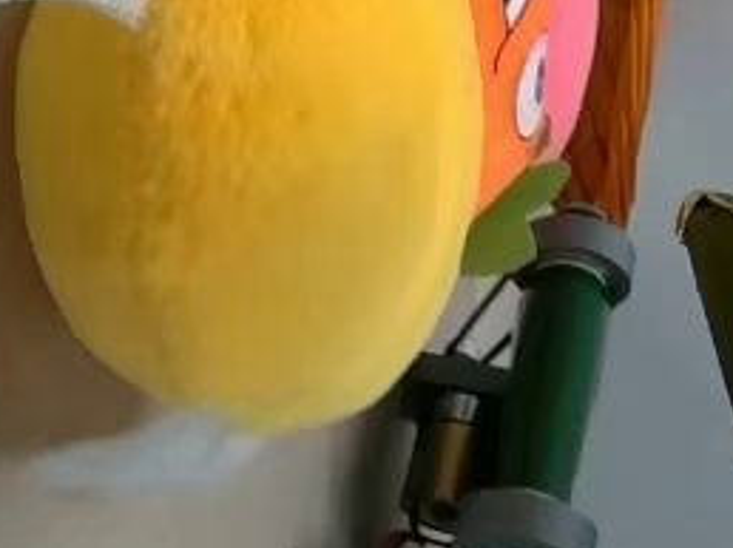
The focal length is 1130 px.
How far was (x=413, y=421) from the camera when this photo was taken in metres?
0.399

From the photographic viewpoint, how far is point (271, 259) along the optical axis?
0.356 ft

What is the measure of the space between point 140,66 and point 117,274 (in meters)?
0.021

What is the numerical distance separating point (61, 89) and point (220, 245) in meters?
0.021

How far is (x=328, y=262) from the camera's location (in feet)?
0.368

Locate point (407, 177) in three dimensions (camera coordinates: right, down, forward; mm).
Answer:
(4, -10, 112)

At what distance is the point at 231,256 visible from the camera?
10.6 cm

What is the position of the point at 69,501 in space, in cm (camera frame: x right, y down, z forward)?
(-3.8, 2.9, 14.4)

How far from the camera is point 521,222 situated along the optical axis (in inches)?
9.33

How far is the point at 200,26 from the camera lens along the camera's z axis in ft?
0.318

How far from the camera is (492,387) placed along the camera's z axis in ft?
1.169

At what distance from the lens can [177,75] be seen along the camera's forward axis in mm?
97

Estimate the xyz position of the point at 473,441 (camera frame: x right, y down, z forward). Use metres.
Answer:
(0.031, 0.050, 0.351)

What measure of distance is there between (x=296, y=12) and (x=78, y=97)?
0.070ft

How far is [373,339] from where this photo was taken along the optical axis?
0.121 m

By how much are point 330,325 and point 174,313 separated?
0.66 inches

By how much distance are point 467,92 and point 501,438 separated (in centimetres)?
23.8
